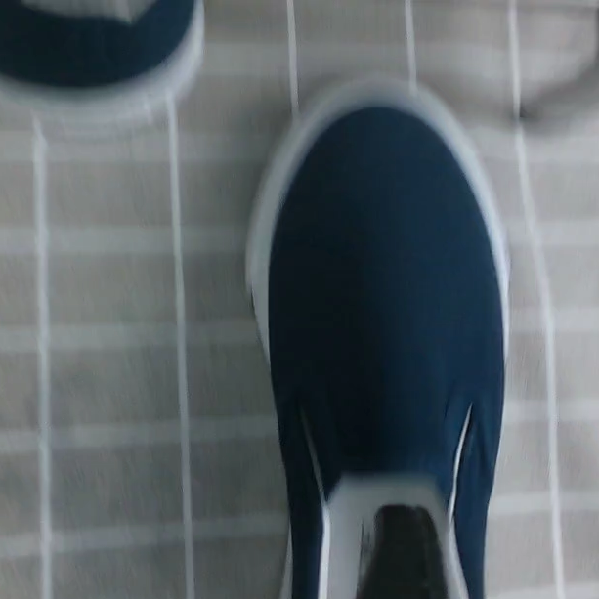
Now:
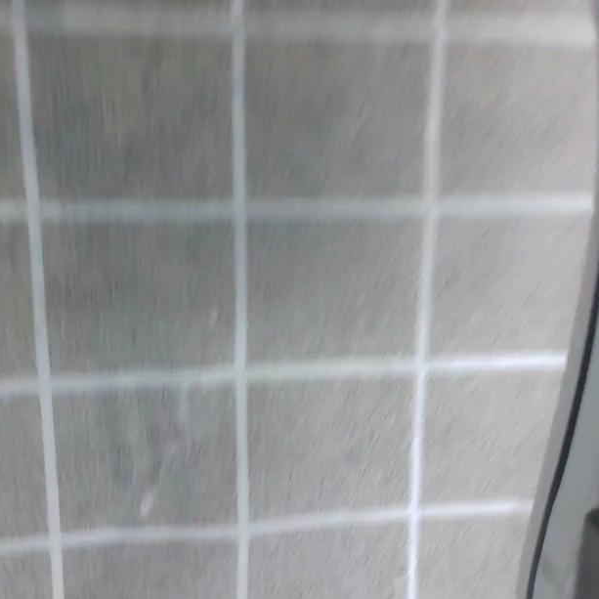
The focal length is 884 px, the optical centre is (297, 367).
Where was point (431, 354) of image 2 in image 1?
out of view
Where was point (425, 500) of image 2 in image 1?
out of view
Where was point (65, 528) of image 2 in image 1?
out of view
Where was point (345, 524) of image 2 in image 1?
out of view
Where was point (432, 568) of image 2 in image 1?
out of view
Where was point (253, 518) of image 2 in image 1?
out of view
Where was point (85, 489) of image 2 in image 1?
out of view
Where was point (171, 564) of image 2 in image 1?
out of view
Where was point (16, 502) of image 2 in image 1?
out of view
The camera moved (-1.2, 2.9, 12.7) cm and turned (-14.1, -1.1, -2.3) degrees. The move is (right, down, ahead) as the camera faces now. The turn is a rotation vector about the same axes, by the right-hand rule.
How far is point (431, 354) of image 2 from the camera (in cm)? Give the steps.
In image 1: out of view, so can't triangulate
Estimated depth ≈ 23.3 cm
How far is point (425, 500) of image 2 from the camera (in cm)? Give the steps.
In image 1: out of view, so can't triangulate
Estimated depth ≈ 24.3 cm
